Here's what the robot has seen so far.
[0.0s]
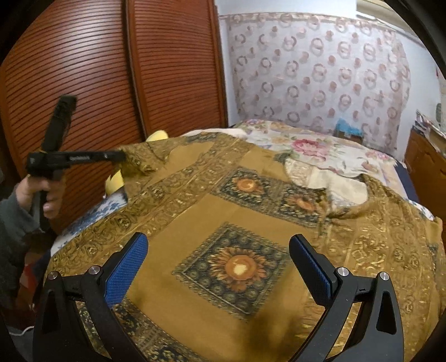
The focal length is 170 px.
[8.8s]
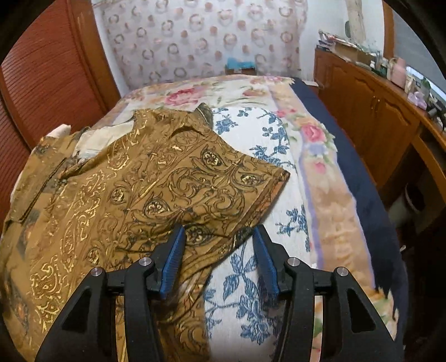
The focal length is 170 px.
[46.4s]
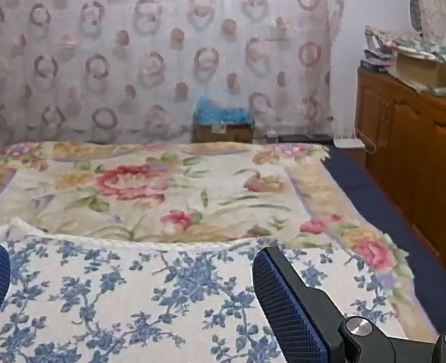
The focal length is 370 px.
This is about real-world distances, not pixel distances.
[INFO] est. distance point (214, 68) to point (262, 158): 86 centimetres
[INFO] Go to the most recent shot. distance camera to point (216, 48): 202 centimetres
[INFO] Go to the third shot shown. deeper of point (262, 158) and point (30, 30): Point (30, 30)
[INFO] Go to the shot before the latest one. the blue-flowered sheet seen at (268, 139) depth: 20 centimetres
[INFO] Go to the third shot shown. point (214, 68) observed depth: 206 centimetres
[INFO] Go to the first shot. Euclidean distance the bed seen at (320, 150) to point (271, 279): 108 centimetres
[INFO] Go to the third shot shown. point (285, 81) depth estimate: 210 centimetres
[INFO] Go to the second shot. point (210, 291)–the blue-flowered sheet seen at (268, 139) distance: 17 centimetres
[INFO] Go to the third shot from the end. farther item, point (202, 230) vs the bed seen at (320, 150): The bed seen at (320, 150)
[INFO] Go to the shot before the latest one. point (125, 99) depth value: 111 centimetres
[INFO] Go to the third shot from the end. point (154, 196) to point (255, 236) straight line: 17 centimetres
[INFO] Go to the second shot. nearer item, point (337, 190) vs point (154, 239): Point (154, 239)
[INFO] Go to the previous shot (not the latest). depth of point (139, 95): 112 centimetres
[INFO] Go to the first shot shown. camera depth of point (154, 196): 27 centimetres
